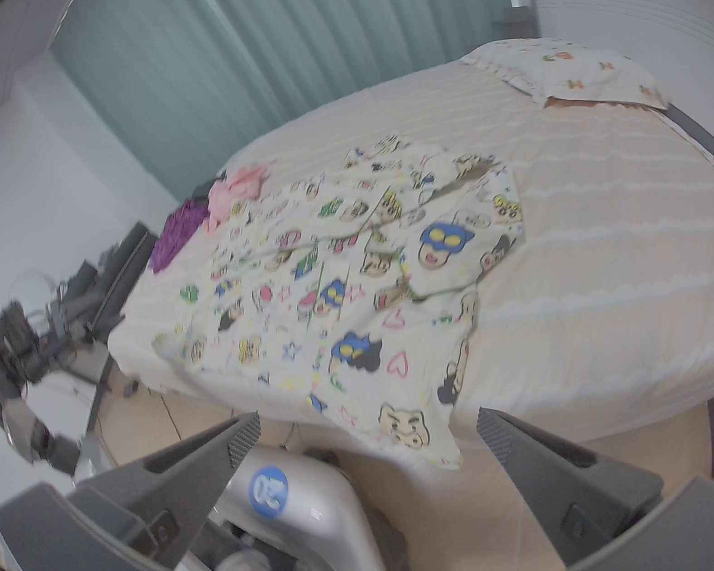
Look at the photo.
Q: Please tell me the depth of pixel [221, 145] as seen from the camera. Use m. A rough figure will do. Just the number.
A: 1.71
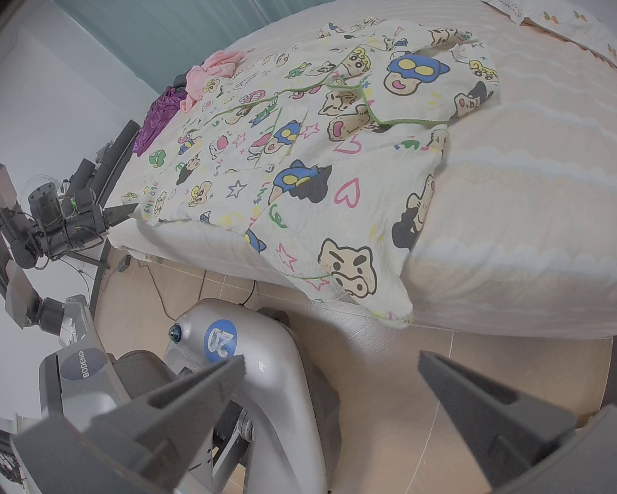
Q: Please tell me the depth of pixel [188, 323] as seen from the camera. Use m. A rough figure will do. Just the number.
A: 0.41
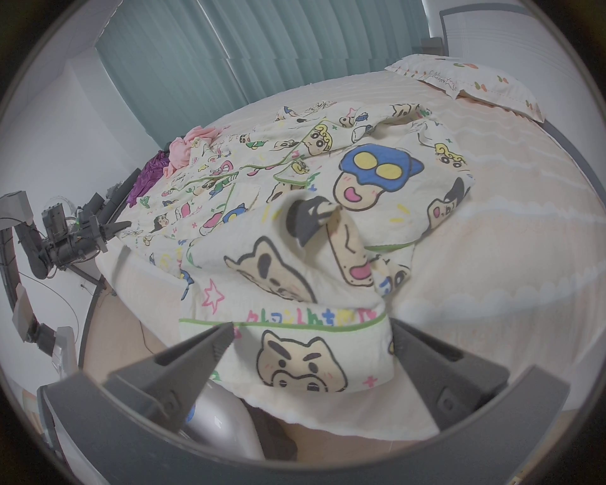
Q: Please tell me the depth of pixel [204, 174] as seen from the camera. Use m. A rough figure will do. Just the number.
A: 0.25
